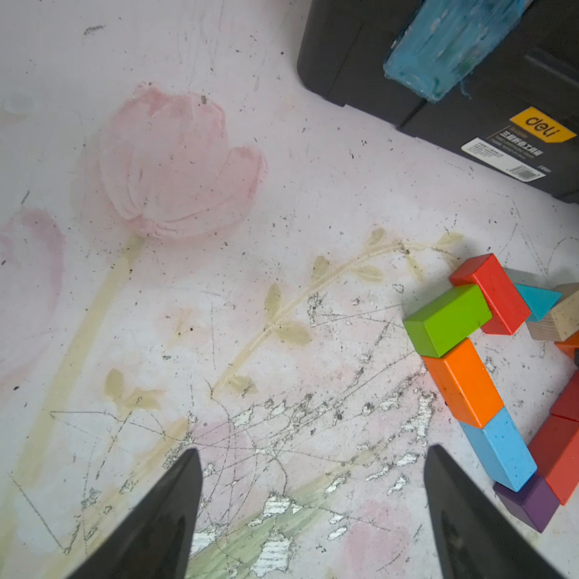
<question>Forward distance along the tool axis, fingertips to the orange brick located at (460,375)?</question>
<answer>130 mm</answer>
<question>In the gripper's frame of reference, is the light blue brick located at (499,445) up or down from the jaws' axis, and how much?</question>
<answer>down: 132 mm</answer>
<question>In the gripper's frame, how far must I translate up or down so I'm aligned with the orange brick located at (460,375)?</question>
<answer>down: 83 mm</answer>
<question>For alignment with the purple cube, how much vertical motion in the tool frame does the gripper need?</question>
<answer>down: 171 mm</answer>
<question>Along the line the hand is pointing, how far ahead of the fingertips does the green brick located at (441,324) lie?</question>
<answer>146 mm</answer>
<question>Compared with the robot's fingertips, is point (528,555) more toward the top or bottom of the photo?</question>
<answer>bottom</answer>
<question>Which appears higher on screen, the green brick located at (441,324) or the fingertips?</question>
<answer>the green brick located at (441,324)</answer>
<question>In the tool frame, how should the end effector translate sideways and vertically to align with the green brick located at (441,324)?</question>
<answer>right: 97 mm, down: 51 mm</answer>
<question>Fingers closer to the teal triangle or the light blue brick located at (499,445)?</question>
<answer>the light blue brick</answer>
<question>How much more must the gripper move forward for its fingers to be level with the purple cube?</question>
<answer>91 mm</answer>
